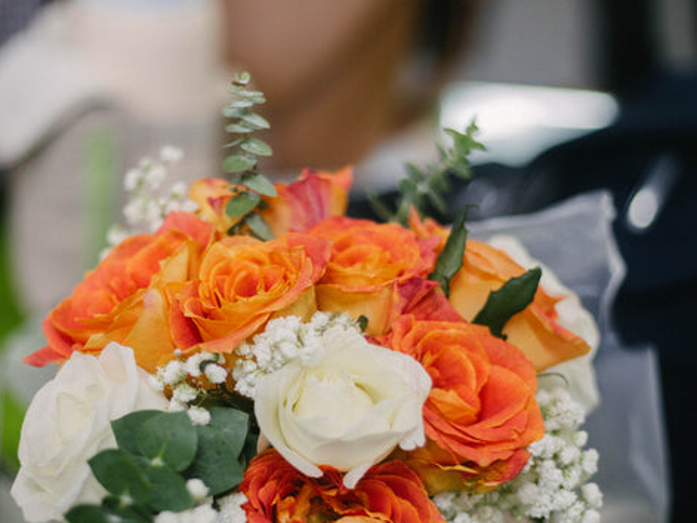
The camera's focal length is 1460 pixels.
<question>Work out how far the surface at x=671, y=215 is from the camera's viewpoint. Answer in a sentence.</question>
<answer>The surface at x=671, y=215 lies at roughly 80.9 cm from the camera.</answer>
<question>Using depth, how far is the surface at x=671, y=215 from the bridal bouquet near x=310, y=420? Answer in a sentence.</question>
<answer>In the real scene, the surface at x=671, y=215 and the bridal bouquet near x=310, y=420 are separated by 41.6 cm, point to point.</answer>
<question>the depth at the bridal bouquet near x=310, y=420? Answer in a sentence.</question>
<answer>The camera is separated from the bridal bouquet near x=310, y=420 by 46.1 cm.</answer>
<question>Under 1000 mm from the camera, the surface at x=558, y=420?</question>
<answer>Yep.</answer>
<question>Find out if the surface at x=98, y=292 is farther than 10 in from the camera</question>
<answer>Yep.</answer>
